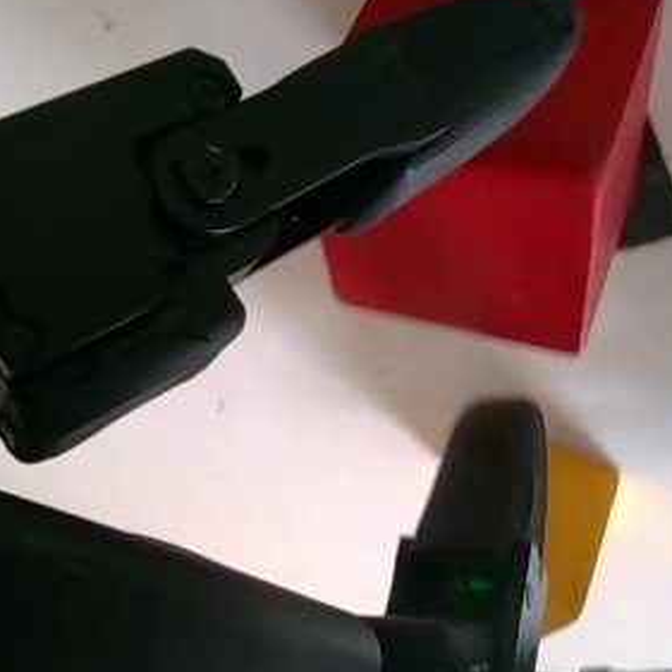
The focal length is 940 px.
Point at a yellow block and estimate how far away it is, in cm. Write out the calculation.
Location: (582, 486)
Edges: (579, 614), (583, 458)
Size in the image = sqrt((583 - 579)^2 + (614 - 458)^2) = 156 px
Physical size ≈ 4.7 cm
Distance from the camera = focal length * physical size / size in the image = 940 * 4.7 / 156 = 28.3 cm
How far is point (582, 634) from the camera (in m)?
0.413
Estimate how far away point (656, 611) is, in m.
0.361
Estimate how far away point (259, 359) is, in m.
0.323
